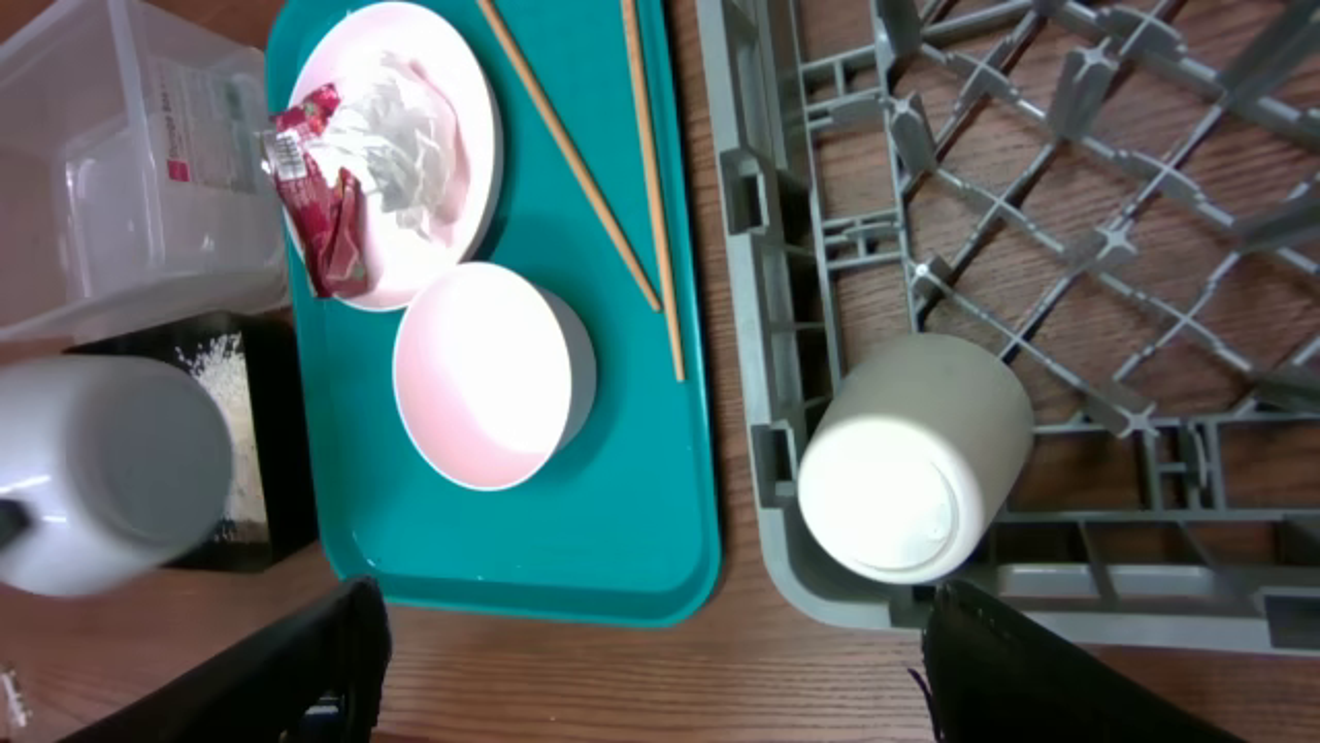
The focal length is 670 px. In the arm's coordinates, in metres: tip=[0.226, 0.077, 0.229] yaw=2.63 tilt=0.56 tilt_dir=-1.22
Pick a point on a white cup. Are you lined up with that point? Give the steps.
White cup: at (918, 446)
Spot straight below the gripper: (827, 454)
Offset right in the image ≈ 0.026 m
Offset up in the image ≈ 0.004 m
Image right, in the arm's axes = (cos(yaw), sin(yaw)) = (cos(2.63), sin(2.63)) = (-0.872, 0.490)
Image up, in the arm's axes = (-sin(yaw), cos(yaw)) = (-0.490, -0.872)
Move = offset right × image right + offset up × image up = 0.026 × (-0.872, 0.490) + 0.004 × (-0.490, -0.872) = (-0.025, 0.009) m
Goal = tip + move = (0.226, 0.077) + (-0.025, 0.009) = (0.201, 0.086) m
Length of the move = √((-0.025)² + 0.009²) = 0.027 m
Lined up (within 0.02 m)? 0.027 ≥ 0.02, so no
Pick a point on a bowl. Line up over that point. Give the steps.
Bowl: at (491, 343)
Spot straight below the gripper: (827, 454)
Offset right in the image ≈ -0.214 m
Offset up in the image ≈ 0.026 m
Image right, in the arm's axes = (cos(yaw), sin(yaw)) = (cos(2.63), sin(2.63)) = (-0.872, 0.490)
Image up, in the arm's axes = (-sin(yaw), cos(yaw)) = (-0.490, -0.872)
Move = offset right × image right + offset up × image up = -0.214 × (-0.872, 0.490) + 0.026 × (-0.490, -0.872) = (0.174, -0.128) m
Goal = tip + move = (0.226, 0.077) + (0.174, -0.128) = (0.400, -0.051) m
Length of the move = √(0.174² + (-0.128)²) = 0.216 m
Lined up before moving (within 0.02 m)? 0.216 ≥ 0.02, so no
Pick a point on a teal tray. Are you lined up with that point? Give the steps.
Teal tray: at (588, 545)
Spot straight below the gripper: (827, 454)
Offset right in the image ≈ -0.155 m
Offset up in the image ≈ -0.089 m
Image right, in the arm's axes = (cos(yaw), sin(yaw)) = (cos(2.63), sin(2.63)) = (-0.872, 0.490)
Image up, in the arm's axes = (-sin(yaw), cos(yaw)) = (-0.490, -0.872)
Move = offset right × image right + offset up × image up = -0.155 × (-0.872, 0.490) + (-0.089) × (-0.490, -0.872) = (0.179, 0.002) m
Goal = tip + move = (0.226, 0.077) + (0.179, 0.002) = (0.405, 0.079) m
Length of the move = √(0.179² + 0.002²) = 0.179 m
Lined up (within 0.02 m)? 0.179 ≥ 0.02, so no
